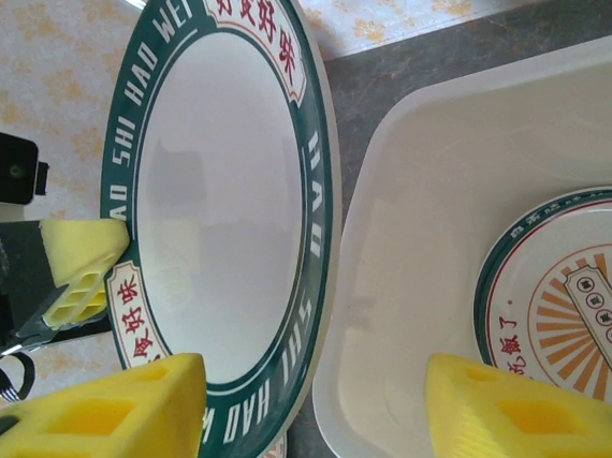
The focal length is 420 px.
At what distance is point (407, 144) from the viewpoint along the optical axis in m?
0.29

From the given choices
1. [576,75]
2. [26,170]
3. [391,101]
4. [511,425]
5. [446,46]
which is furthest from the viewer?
[391,101]

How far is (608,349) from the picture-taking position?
0.868ft

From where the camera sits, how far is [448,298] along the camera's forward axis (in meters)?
0.34

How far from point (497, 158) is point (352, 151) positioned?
0.31 metres

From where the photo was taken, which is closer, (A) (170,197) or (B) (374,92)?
(A) (170,197)

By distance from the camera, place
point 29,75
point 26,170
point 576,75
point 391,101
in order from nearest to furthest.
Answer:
point 576,75 < point 26,170 < point 391,101 < point 29,75

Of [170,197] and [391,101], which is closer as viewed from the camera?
[170,197]

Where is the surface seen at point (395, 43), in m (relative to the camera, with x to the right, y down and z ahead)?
(0.128, -0.266, 0.587)

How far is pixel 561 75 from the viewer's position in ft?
0.66

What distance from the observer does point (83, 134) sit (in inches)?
26.34

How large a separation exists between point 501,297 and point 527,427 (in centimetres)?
27.6

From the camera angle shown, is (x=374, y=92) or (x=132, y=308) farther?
(x=374, y=92)

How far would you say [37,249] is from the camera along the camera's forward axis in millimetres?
205

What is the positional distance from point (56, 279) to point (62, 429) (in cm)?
15.7

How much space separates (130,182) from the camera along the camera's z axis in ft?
0.72

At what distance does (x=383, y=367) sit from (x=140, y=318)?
0.544 ft

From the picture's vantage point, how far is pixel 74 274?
7.99 inches

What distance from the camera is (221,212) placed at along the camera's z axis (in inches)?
6.70

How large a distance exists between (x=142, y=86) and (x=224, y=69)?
6.6cm

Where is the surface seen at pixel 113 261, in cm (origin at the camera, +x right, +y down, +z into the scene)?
(-9.7, 1.6, 21.3)

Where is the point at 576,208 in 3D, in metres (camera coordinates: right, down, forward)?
(0.197, -0.015, 0.299)

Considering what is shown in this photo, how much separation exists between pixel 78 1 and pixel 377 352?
27.05 inches
